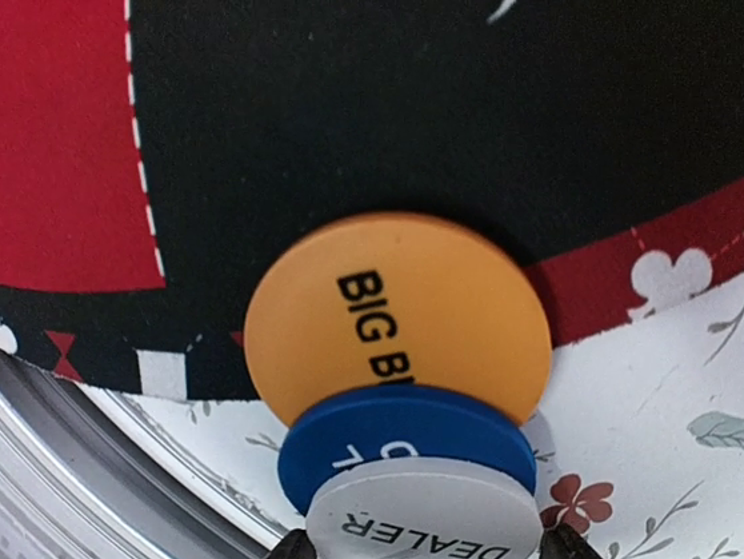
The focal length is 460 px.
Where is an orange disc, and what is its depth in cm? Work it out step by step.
Position in the image: (384, 299)
Edge pixels: (247, 319), (544, 317)
Size in the image = sqrt((544 - 247)^2 + (319 - 317)^2) = 297 px
Physical size ≈ 4.5 cm
Depth = focal length * physical size / size in the image = 460 * 4.5 / 297 = 7.0 cm
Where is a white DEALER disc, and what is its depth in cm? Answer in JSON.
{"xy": [399, 520], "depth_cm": 7.7}
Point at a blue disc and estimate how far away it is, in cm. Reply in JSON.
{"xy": [390, 420], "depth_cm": 7.0}
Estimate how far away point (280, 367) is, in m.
0.070
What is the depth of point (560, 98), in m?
0.056
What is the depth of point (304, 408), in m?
0.074
